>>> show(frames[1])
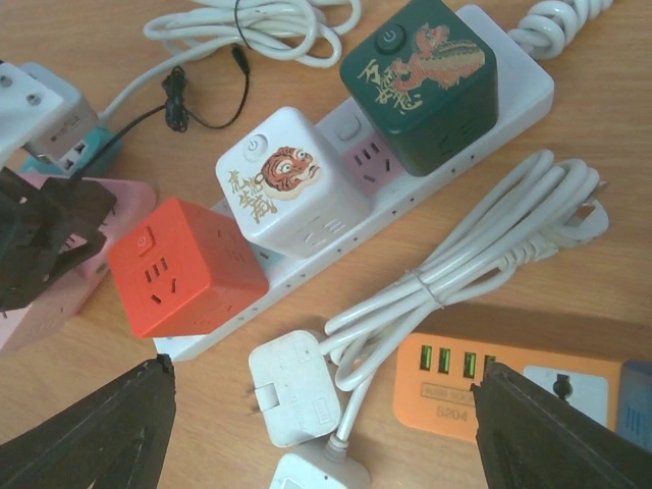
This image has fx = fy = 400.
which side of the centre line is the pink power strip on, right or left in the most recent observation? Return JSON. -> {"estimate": "left"}
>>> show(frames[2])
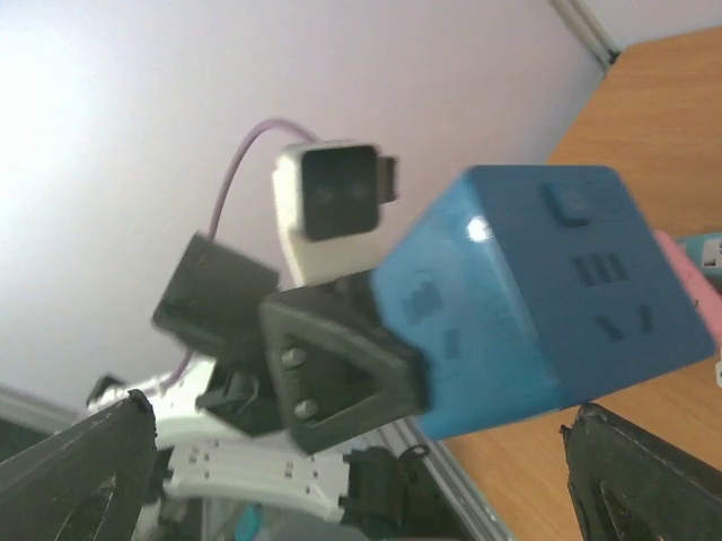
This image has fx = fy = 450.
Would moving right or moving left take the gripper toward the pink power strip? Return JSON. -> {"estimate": "right"}
